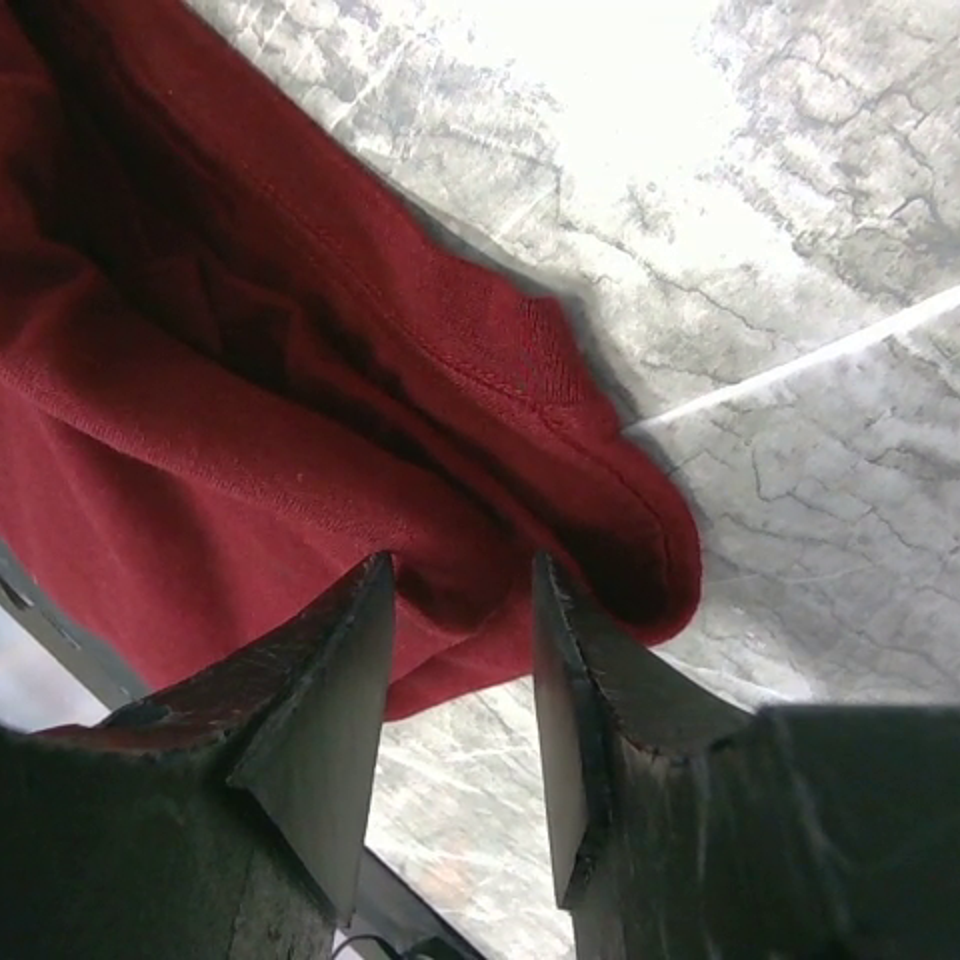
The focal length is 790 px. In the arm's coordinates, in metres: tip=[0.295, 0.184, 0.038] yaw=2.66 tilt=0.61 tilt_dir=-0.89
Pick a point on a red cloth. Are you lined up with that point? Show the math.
Red cloth: at (163, 421)
Going straight down, the gripper lands at: (460, 573)
Offset right in the image ≈ -0.048 m
Offset up in the image ≈ 0.029 m
Image right, in the arm's axes = (cos(yaw), sin(yaw)) = (cos(2.66), sin(2.66)) = (-0.886, 0.463)
Image up, in the arm's axes = (-sin(yaw), cos(yaw)) = (-0.463, -0.886)
Move = offset right * image right + offset up * image up = -0.048 * (-0.886, 0.463) + 0.029 * (-0.463, -0.886) = (0.029, -0.048) m
Goal = tip + move = (0.295, 0.184) + (0.029, -0.048) = (0.324, 0.136) m
Distance to move = sqrt(0.029^2 + (-0.048)^2) = 0.056 m
Lined up (within 0.02 m)? 0.056 >= 0.02, so no
